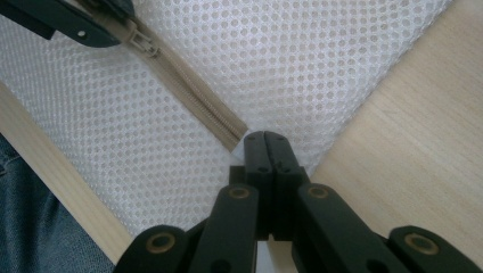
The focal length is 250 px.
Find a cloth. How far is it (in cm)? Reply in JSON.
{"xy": [47, 246], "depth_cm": 17.6}
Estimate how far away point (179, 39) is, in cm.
11.6
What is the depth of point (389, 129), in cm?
10.5
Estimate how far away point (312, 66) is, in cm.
10.7
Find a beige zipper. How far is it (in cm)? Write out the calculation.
Location: (173, 71)
Edges: (160, 80), (182, 58)
Apparent span = √((182 − 160)² + (80 − 58)²) = 31 px
Physical span ≈ 1.5 cm
Depth = focal length × physical span ÷ apparent span = 250 × 1.5 ÷ 31 = 12.1 cm
